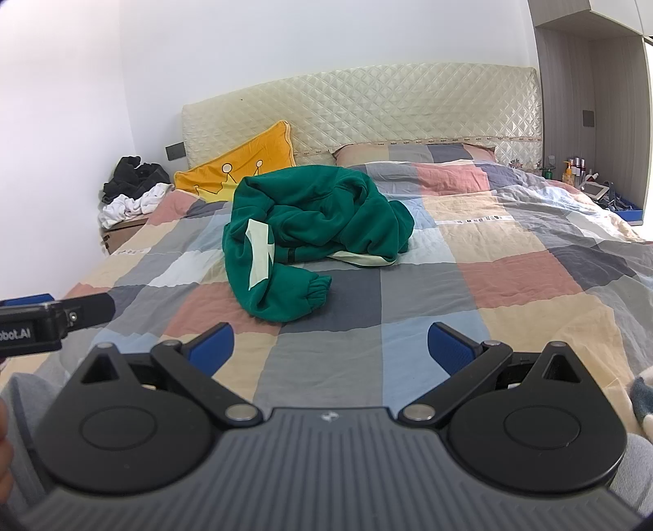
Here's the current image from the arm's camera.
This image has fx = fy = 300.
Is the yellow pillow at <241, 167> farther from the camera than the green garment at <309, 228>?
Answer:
yep
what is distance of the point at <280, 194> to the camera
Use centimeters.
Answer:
74.1 centimeters
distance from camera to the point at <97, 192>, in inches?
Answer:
50.4 inches
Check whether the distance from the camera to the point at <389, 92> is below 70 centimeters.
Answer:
nope
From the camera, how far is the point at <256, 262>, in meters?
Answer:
0.585 meters
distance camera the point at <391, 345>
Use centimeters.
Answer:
42.0 centimeters
